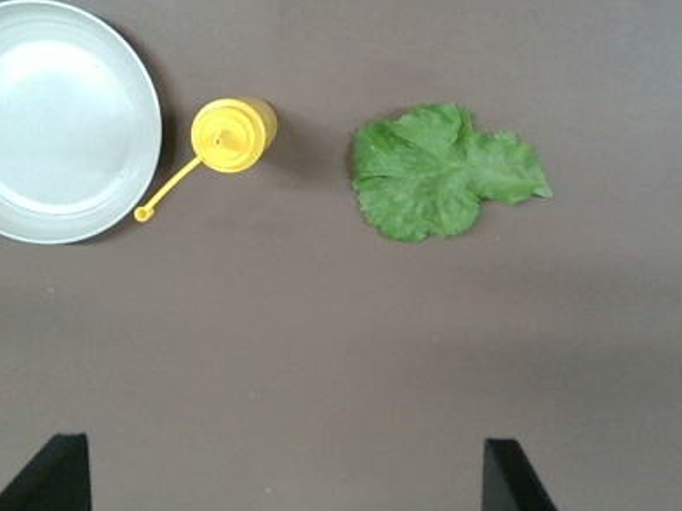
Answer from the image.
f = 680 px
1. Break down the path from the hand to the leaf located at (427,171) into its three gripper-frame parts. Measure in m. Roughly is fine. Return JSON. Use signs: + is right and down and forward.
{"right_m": 0.09, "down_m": -0.05, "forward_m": 0.41}
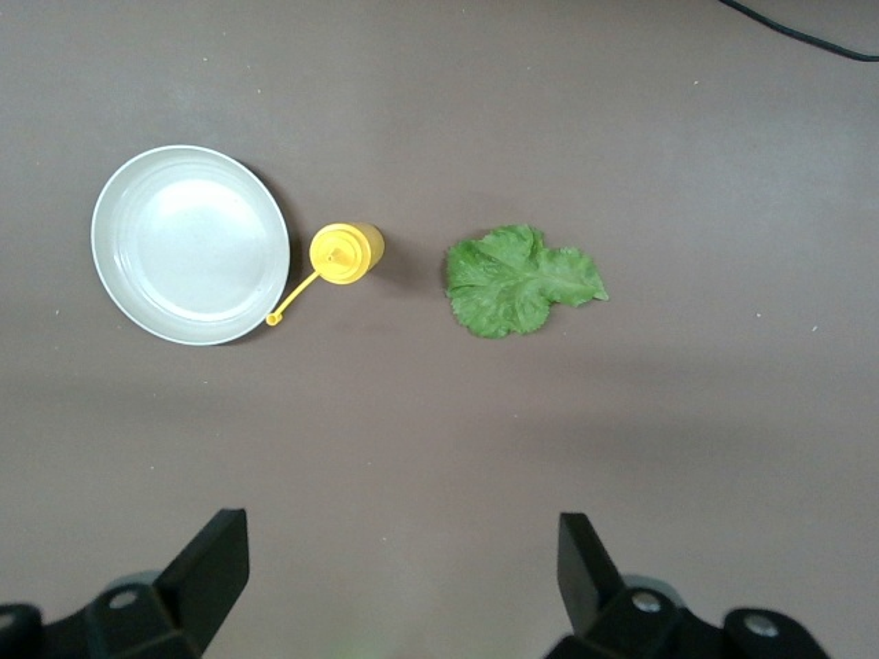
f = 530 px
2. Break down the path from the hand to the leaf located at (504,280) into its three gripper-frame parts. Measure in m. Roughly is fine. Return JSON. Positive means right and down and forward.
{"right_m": 0.08, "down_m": -0.07, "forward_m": 0.40}
